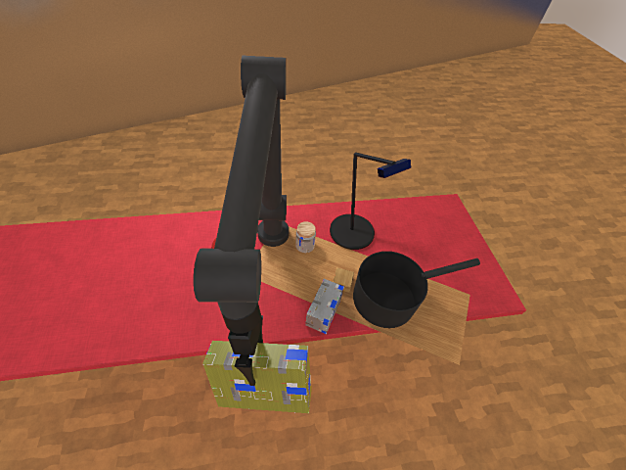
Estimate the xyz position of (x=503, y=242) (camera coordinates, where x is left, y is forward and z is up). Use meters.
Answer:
(-1.285, 2.285, -0.050)

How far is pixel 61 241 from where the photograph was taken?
1119 mm

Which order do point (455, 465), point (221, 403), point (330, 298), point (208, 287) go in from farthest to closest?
1. point (455, 465)
2. point (330, 298)
3. point (221, 403)
4. point (208, 287)

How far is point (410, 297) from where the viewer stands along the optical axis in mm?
1060

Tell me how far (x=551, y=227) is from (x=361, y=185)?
137.0 cm

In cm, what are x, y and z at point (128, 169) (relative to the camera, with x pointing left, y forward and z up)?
(136.9, 251.2, 48.3)

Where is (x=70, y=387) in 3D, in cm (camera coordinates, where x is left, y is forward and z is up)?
(112.0, 156.5, -70.4)

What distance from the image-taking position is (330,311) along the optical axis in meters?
0.936

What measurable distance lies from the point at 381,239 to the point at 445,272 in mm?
278

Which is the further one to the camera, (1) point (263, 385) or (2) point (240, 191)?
(1) point (263, 385)

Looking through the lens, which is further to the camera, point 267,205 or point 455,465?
point 455,465

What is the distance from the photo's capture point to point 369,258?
1.022 meters

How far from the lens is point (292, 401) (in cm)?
72.6

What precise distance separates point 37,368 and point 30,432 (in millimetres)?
914

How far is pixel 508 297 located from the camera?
1.087 metres

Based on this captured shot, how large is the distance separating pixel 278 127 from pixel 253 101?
6.43 inches

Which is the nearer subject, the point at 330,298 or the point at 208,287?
the point at 208,287

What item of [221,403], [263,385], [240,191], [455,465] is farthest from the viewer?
[455,465]

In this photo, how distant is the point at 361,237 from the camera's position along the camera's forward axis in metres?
1.183

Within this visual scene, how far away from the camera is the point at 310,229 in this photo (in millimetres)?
1090

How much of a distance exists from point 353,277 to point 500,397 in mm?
1160

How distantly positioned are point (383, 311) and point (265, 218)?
45.3 centimetres

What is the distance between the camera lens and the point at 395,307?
1.033 meters
